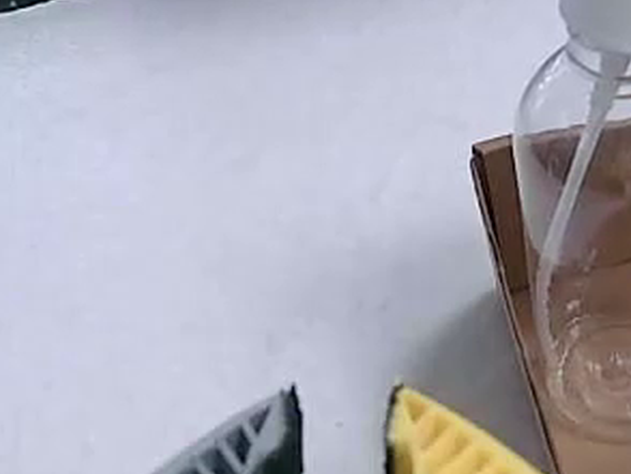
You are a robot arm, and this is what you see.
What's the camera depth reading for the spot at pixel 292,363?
The estimated depth of the spot at pixel 292,363 from the camera is 10.3 in.
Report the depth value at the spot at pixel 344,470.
The camera is separated from the spot at pixel 344,470 by 9.3 in.
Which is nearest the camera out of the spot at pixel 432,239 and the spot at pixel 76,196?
Checking the spot at pixel 432,239 against the spot at pixel 76,196, the one with less depth is the spot at pixel 432,239.
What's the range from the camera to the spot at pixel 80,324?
From where the picture was taken, the spot at pixel 80,324 is about 11.5 in away.
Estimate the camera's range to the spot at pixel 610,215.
From the lens, the spot at pixel 610,215 is about 6.5 in away.
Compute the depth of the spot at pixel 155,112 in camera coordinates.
Measured from the camera, the spot at pixel 155,112 is 13.9 in away.
